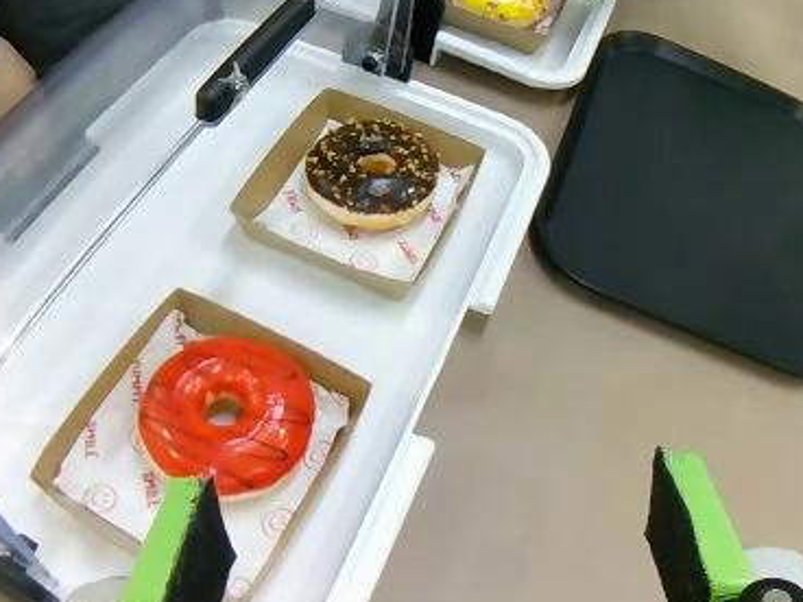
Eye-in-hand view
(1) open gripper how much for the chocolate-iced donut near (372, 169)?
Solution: Approx. 3.6 in
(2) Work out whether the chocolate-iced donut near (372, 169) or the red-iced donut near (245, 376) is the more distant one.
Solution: The chocolate-iced donut
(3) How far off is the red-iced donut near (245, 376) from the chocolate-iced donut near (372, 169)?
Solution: Approx. 7.5 in
